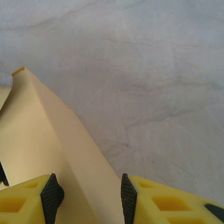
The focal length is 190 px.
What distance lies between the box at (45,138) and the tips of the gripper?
I'd put it at 0.04 metres.
